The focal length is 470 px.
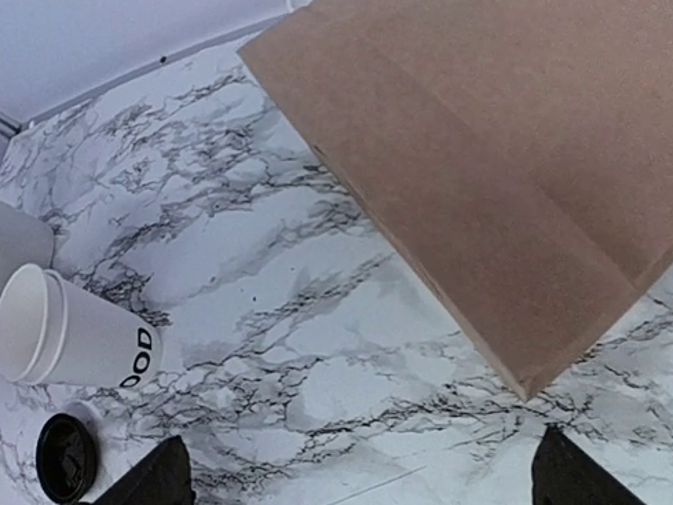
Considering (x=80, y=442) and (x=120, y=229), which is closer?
(x=80, y=442)

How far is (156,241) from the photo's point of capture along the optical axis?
0.434m

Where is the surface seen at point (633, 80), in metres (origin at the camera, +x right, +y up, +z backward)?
(0.134, 0.076, -0.175)

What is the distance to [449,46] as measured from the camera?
0.711ft

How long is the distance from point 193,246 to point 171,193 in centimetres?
7.5

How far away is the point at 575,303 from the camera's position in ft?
0.508

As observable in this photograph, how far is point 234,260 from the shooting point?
38.2 centimetres

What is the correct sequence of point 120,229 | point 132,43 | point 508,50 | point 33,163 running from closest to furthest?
1. point 508,50
2. point 120,229
3. point 132,43
4. point 33,163

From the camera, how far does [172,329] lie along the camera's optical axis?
1.275ft

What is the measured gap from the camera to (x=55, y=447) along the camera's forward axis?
398 mm

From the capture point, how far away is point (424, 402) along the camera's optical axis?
0.280 meters

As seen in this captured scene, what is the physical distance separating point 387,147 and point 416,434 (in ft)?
0.572

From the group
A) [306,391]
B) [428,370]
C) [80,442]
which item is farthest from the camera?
[80,442]

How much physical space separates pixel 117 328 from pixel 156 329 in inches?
2.29

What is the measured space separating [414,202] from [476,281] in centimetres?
4.3

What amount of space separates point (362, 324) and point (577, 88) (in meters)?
0.200

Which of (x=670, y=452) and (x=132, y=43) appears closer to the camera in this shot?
(x=670, y=452)

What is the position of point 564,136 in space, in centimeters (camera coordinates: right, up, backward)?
(9.5, 4.8, -17.8)

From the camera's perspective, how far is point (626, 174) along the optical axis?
0.164 m

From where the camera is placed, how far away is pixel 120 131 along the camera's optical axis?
0.536 m

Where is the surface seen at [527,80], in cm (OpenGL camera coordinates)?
(8.7, 7.8, -19.4)

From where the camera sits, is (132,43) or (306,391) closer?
(306,391)

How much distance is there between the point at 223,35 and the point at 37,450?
0.504 metres
